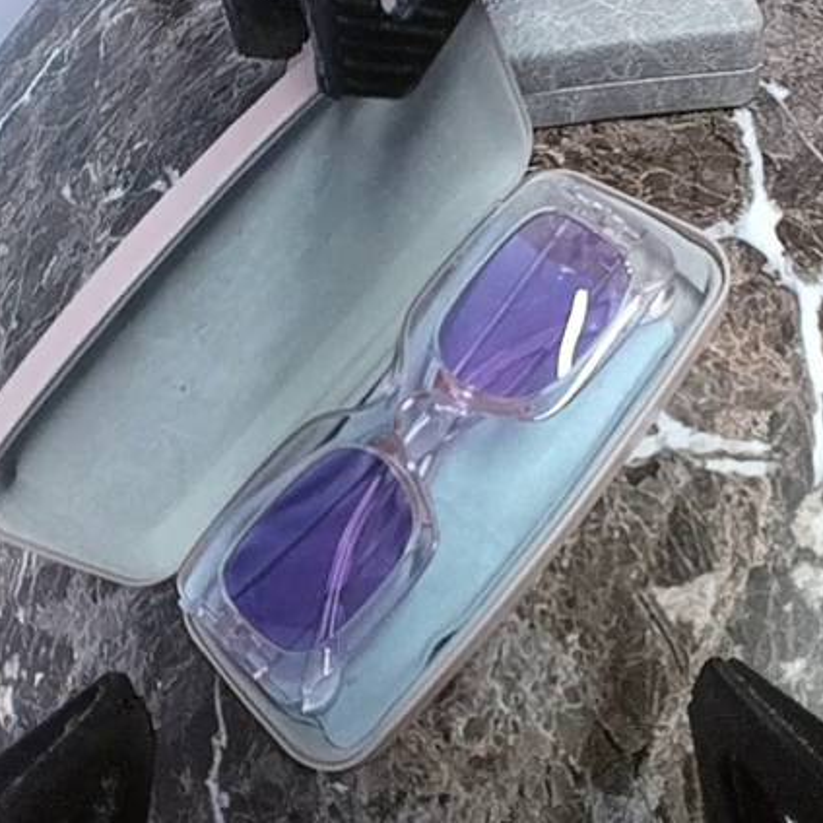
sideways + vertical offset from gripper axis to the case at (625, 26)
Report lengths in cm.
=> 6 cm to the right, 11 cm up
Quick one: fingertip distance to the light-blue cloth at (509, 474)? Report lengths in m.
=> 0.07 m
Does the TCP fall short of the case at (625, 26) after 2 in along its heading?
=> yep
